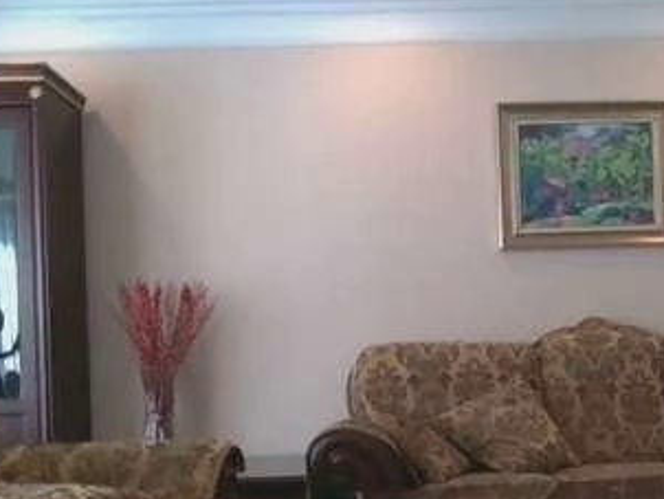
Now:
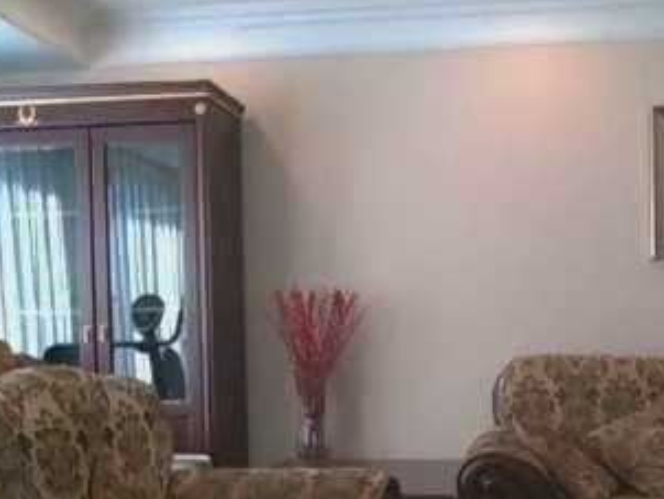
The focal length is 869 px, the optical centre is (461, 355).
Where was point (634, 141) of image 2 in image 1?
[480, 137]
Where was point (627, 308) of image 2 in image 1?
[478, 299]
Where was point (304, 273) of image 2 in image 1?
[150, 268]
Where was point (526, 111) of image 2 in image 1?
[375, 106]
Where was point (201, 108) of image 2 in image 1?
[36, 93]
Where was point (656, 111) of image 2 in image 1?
[500, 107]
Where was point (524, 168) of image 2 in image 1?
[374, 162]
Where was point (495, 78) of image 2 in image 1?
[344, 74]
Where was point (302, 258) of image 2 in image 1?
[148, 254]
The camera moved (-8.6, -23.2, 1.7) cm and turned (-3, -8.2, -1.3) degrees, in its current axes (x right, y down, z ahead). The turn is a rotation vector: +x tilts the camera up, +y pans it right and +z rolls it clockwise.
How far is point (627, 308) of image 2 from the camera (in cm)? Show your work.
Same point in image 1: (478, 299)
Lens distortion: small
With the camera's turn undone = (478, 299) rotated by (3, 8.2, 1.3) degrees = (606, 254)
Disparity in y = 254 − 308 = -54 px
Pixels from centre = 254 − 355 = -101 px
Depth = (focal length × move down − pixels from centre × move ahead) / disparity = (869 × (-23.2) − (-101) × 1.7) / (-54) = (-20160.8 − (-171.7)) / (-54) = -19989.1 / (-54) = 370.2 cm
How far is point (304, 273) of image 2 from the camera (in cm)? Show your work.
Same point in image 1: (150, 268)
Lens distortion: small
With the camera's turn undone = (150, 268) rotated by (3, 8.2, 1.3) degrees = (285, 221)
Disparity in y = 221 − 273 = -52 px
Pixels from centre = 221 − 355 = -134 px
Depth = (focal length × move down − pixels from centre × move ahead) / disparity = (869 × (-23.2) − (-134) × 1.7) / (-52) = (-20160.8 − (-227.8)) / (-52) = -19933 / (-52) = 383.3 cm
